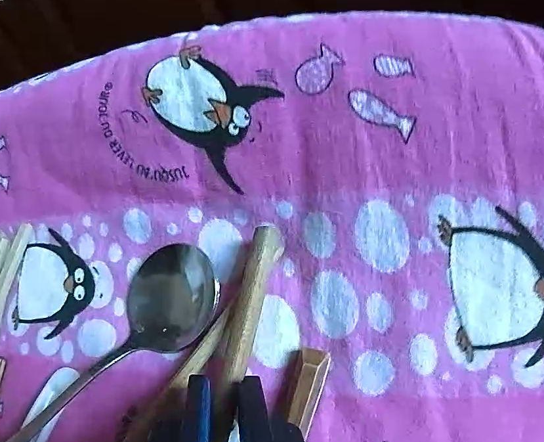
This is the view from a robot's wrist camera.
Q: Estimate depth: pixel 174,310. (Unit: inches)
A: 5.5 inches
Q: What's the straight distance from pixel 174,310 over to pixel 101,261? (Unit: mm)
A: 47 millimeters
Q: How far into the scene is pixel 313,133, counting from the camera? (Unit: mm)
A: 143 millimeters
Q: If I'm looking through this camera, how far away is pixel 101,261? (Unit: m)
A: 0.162 meters
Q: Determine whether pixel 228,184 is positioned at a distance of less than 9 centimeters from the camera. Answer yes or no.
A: no
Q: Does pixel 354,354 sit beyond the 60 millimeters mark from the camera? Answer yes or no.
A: yes
